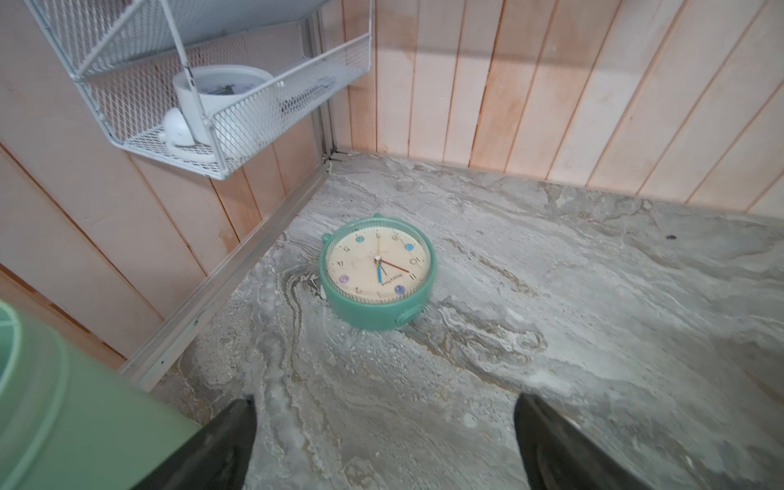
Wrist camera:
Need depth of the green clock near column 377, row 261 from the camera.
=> 0.280 m
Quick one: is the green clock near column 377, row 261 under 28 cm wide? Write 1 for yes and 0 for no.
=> 1
